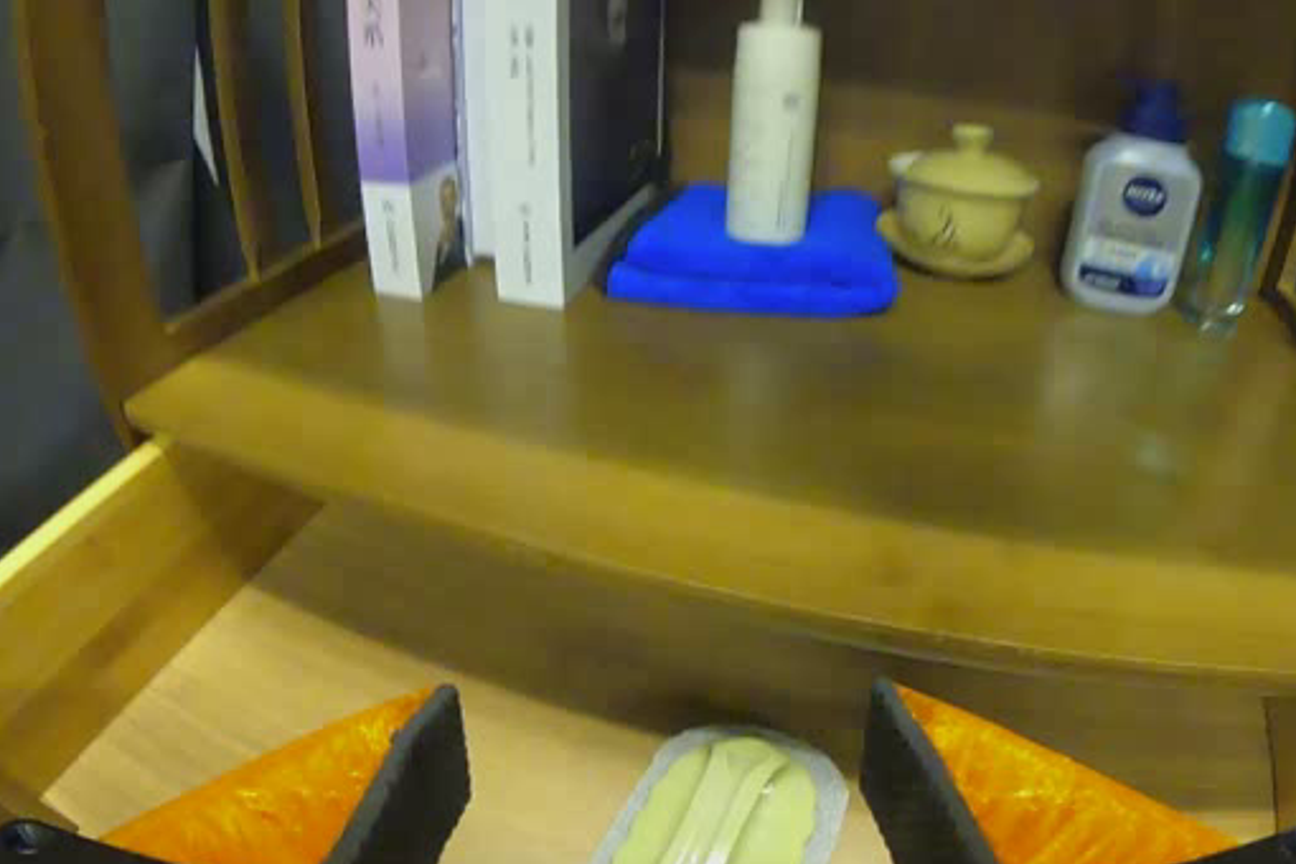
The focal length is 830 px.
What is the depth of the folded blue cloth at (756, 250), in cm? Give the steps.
Physical span ≈ 12.4 cm
Edges: (624, 248), (888, 253)
Span in pixels = √((888 − 624)² + (253 − 248)²) = 264 px
Depth = focal length × physical span / span in pixels = 830 × 12.4 / 264 = 39.0 cm
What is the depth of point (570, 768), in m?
0.274
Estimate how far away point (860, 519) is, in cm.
25.0
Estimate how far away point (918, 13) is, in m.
0.427
